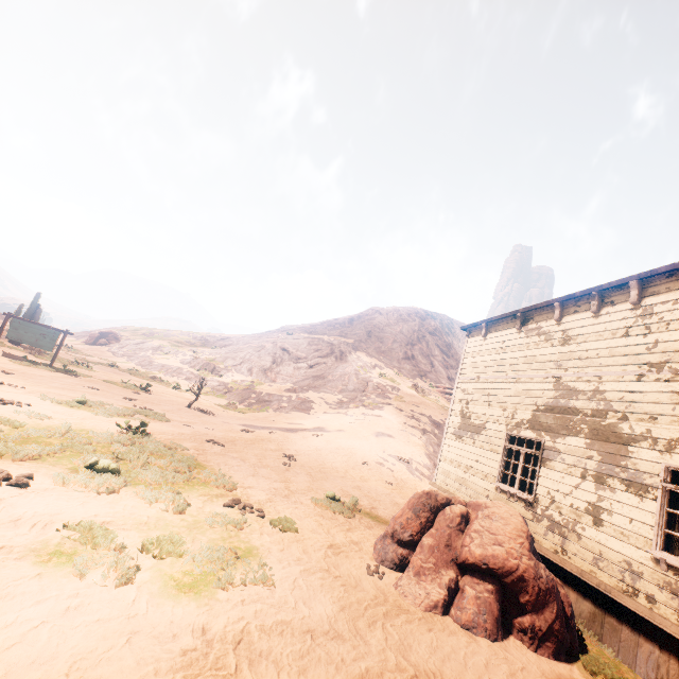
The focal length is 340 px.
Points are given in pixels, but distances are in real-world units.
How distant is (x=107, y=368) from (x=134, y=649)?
30766mm

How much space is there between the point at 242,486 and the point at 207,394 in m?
23.0

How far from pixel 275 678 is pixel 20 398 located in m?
11.7

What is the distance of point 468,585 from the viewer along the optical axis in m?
5.75

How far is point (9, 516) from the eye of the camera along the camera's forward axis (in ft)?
15.1

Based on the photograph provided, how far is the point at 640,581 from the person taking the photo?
5703mm

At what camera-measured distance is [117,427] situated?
420 inches

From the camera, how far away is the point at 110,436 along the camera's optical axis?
9.27 m

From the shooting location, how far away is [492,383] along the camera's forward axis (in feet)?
36.6

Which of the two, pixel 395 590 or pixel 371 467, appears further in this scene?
pixel 371 467

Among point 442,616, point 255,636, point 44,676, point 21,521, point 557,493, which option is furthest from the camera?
point 557,493

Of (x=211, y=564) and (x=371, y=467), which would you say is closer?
(x=211, y=564)

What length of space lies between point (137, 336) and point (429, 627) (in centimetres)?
5785

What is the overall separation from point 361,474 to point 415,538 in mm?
8725

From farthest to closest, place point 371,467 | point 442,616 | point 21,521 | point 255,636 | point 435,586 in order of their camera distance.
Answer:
1. point 371,467
2. point 435,586
3. point 442,616
4. point 21,521
5. point 255,636

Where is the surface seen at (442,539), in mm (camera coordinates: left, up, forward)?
(-1925, -3721, 6316)

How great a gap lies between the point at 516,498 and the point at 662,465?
3524mm

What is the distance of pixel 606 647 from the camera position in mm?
5871

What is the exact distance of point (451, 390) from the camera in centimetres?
3969

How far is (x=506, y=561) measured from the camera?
5668mm

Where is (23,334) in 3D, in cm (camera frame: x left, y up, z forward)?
(1694, 26, 1822)

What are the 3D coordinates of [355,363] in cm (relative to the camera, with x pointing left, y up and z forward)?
(-187, -272, 3862)

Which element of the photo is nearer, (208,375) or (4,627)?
(4,627)
